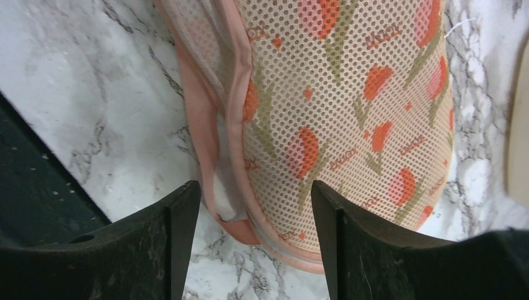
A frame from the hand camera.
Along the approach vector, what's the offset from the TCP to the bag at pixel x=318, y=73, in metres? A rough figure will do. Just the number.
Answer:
0.04
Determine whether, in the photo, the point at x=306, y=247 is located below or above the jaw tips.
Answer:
Below.
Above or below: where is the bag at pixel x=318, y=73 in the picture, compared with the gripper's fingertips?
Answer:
Above.
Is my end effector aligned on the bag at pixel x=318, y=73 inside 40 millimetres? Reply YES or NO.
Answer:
NO.
